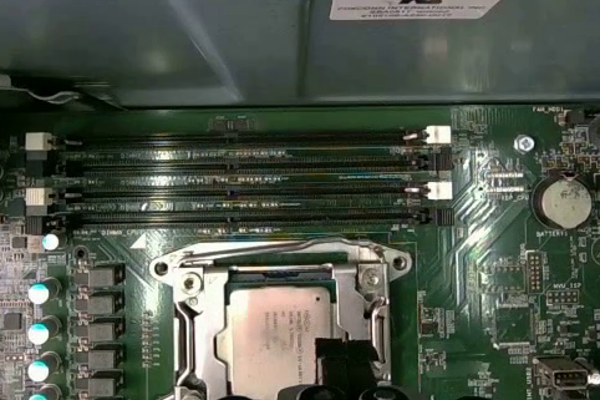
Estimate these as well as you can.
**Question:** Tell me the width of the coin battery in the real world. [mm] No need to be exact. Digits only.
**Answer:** 22

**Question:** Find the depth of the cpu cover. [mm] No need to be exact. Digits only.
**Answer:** 188

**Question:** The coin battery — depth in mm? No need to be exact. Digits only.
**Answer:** 193

